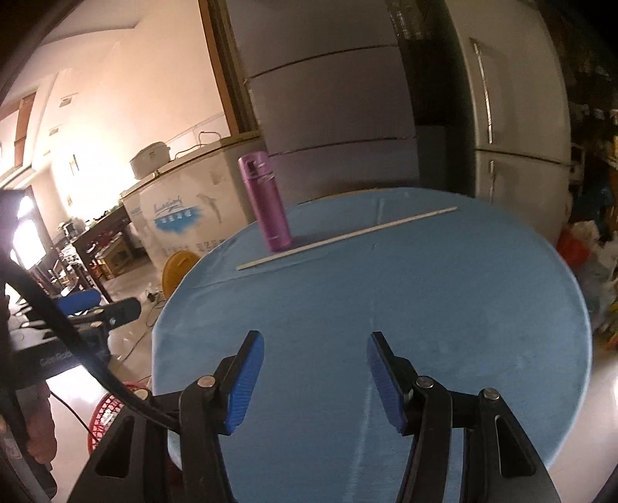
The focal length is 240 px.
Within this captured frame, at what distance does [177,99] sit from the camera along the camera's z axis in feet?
4.232

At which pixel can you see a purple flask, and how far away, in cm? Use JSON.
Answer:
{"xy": [266, 205], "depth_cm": 45.5}

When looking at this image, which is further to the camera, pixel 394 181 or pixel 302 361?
pixel 394 181

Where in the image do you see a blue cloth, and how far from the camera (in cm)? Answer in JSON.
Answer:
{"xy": [405, 294], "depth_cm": 33.3}

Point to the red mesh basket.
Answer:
[106, 416]

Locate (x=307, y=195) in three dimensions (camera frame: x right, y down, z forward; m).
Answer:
(-0.025, -0.299, 0.879)

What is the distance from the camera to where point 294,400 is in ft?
0.782

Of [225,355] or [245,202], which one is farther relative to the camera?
[245,202]

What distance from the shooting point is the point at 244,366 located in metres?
0.088

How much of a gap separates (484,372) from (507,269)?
21.8cm

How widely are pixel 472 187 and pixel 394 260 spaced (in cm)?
70.8

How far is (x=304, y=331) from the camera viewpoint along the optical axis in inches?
12.63

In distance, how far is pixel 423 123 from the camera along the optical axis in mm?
1080

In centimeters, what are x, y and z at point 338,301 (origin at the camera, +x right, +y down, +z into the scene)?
(3.8, 4.3, 35.3)

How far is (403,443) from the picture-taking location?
17.2 centimetres

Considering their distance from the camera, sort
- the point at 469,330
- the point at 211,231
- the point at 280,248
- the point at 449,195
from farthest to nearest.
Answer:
the point at 211,231, the point at 449,195, the point at 280,248, the point at 469,330

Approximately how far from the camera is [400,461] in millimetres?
158

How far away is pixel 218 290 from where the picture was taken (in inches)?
17.55

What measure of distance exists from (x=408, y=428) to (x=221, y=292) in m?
0.431

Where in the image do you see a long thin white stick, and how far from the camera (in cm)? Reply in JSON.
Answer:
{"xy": [347, 235], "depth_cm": 50.3}

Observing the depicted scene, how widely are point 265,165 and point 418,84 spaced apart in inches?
49.32
